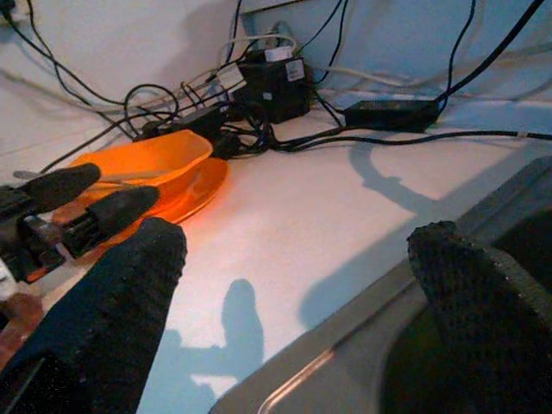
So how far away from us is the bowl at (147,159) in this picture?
19.0 inches
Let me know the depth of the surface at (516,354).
2.5 inches
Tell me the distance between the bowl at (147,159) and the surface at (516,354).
19.1 inches
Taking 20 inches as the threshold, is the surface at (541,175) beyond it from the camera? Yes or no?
no
